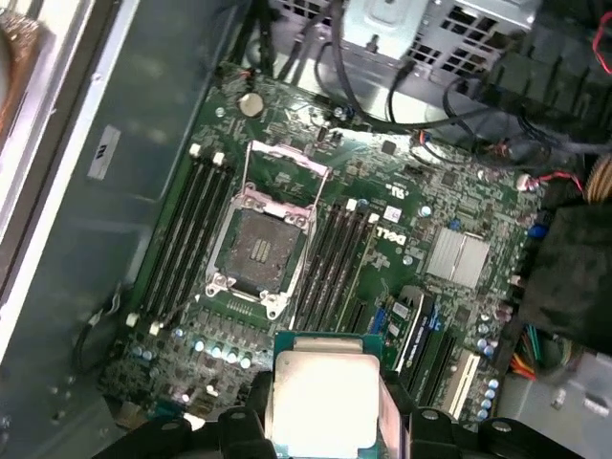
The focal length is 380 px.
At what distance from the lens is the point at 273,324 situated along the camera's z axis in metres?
0.323

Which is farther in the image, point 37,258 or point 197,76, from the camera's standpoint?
point 197,76

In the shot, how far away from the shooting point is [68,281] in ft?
0.730

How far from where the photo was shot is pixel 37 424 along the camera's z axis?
0.719 ft

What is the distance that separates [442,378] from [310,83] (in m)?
0.281

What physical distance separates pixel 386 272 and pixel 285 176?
12.0 centimetres

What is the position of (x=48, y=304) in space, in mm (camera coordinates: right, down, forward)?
(-139, 38, 204)

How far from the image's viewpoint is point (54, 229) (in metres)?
0.175

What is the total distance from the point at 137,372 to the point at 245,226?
15.5 cm

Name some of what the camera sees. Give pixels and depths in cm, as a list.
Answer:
- cpu (320, 403): 15.1 cm

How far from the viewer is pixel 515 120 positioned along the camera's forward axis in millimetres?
313

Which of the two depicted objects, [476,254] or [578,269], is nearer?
[578,269]

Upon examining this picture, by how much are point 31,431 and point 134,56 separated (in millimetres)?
218

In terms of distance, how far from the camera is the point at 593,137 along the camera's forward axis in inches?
10.64

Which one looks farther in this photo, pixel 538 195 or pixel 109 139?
pixel 538 195

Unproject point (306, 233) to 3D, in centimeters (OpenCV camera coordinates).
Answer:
(0.1, -0.1, 32.3)

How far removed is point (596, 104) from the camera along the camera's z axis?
10.16 inches

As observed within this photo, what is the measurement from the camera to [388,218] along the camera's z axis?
326 mm
